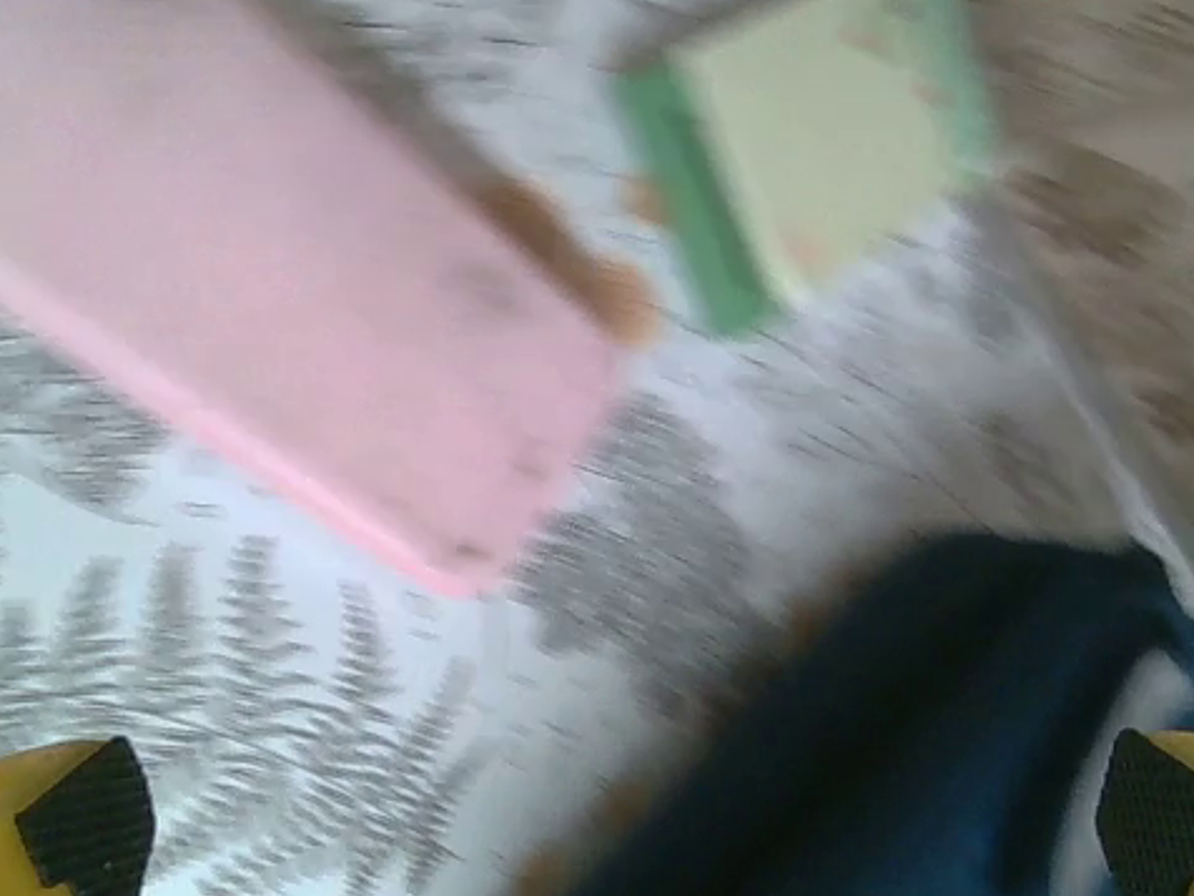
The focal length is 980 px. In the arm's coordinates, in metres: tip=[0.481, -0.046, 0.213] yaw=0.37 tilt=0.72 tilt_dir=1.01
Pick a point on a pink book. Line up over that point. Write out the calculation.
Pink book: pixel (199, 199)
Where the gripper would land: (194, 538)
Offset right in the image ≈ -0.003 m
Offset up in the image ≈ 0.081 m
Image right, in the arm's axes = (cos(yaw), sin(yaw)) = (cos(0.37), sin(0.37)) = (0.932, 0.362)
Image up, in the arm's axes = (-sin(yaw), cos(yaw)) = (-0.362, 0.932)
Move = offset right · image right + offset up · image up = -0.003 · (0.932, 0.362) + 0.081 · (-0.362, 0.932) = (-0.032, 0.074) m
Target = tip + move = (0.481, -0.046) + (-0.032, 0.074) = (0.449, 0.028) m
Distance to move = √((-0.032)² + 0.074²) = 0.081 m
Already lined up (within 0.02 m)? 0.081 ≥ 0.02, so no
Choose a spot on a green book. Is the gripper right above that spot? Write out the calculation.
Green book: pixel (811, 124)
Where the gripper would land: (194, 538)
Offset right in the image ≈ 0.200 m
Offset up in the image ≈ 0.126 m
Image right, in the arm's axes = (cos(yaw), sin(yaw)) = (cos(0.37), sin(0.37)) = (0.932, 0.362)
Image up, in the arm's axes = (-sin(yaw), cos(yaw)) = (-0.362, 0.932)
Move = offset right · image right + offset up · image up = 0.200 · (0.932, 0.362) + 0.126 · (-0.362, 0.932) = (0.141, 0.190) m
Target = tip + move = (0.481, -0.046) + (0.141, 0.190) = (0.622, 0.144) m
Distance to move = √(0.141² + 0.190²) = 0.237 m
Lined up (within 0.02 m)? 0.237 ≥ 0.02, so no
